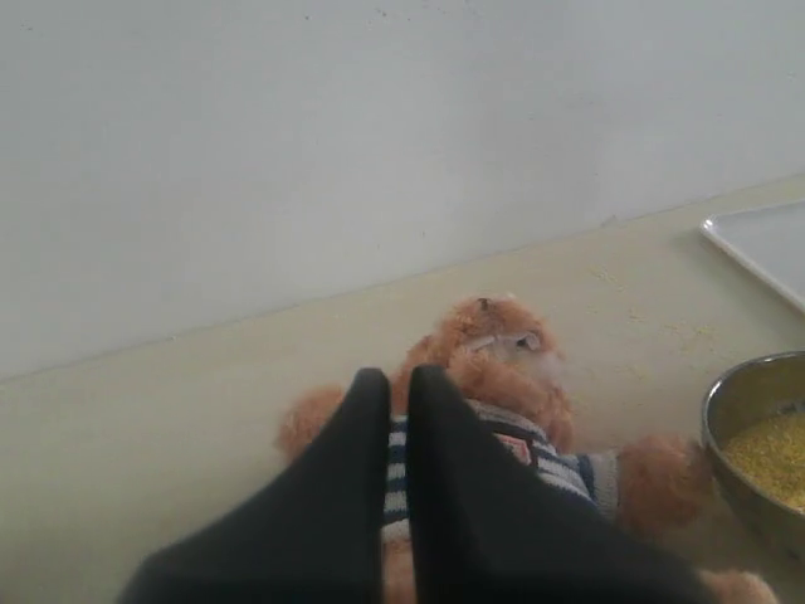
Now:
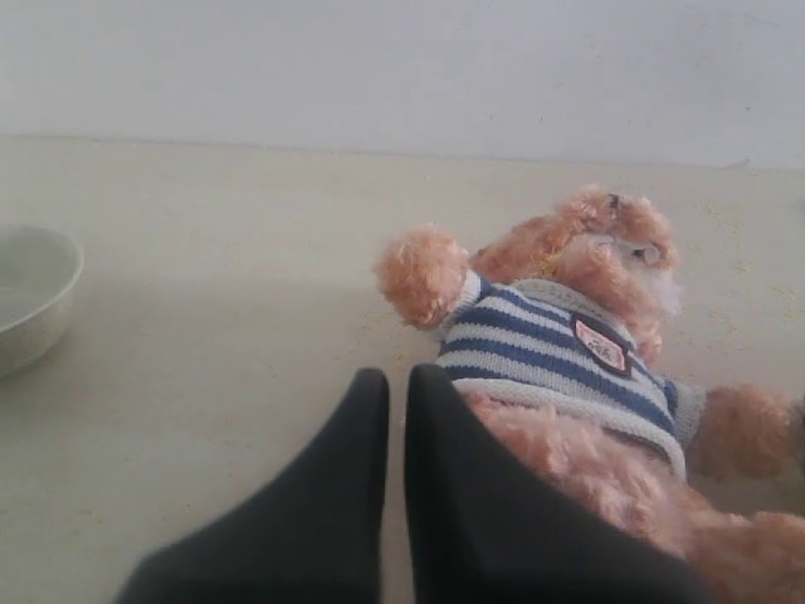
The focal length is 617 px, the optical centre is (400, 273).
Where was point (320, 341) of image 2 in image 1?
hidden
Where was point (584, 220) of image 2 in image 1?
[463, 330]
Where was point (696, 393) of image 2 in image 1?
[608, 459]
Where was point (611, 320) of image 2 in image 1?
[511, 416]
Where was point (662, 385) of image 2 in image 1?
[574, 463]
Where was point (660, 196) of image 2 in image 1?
[549, 271]
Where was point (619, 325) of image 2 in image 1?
[520, 418]
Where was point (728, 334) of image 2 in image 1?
[638, 383]
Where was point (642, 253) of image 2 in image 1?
[524, 342]
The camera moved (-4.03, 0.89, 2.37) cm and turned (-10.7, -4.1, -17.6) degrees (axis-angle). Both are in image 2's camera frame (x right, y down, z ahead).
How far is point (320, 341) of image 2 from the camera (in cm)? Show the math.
Match in image 1: hidden, so can't triangulate
Depth by eye ≈ 41.5 cm
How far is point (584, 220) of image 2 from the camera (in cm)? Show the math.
Match in image 1: (463, 330)
Lens distortion: small
With the camera's turn undone = (463, 330) rotated by (10.7, 4.1, 17.6) degrees = (504, 240)
Parallax in x = 504 − 584 = -80 px
Pixels from centre = 504 − 400 = 104 px
Depth = (focal length × move right − pixels from centre × move ahead) / parallax = (617 × (-4.03) − 104 × 2.37) / (-80) = (-2486.51 − 246.48) / (-80) = -2732.99 / (-80) = 34.2 cm
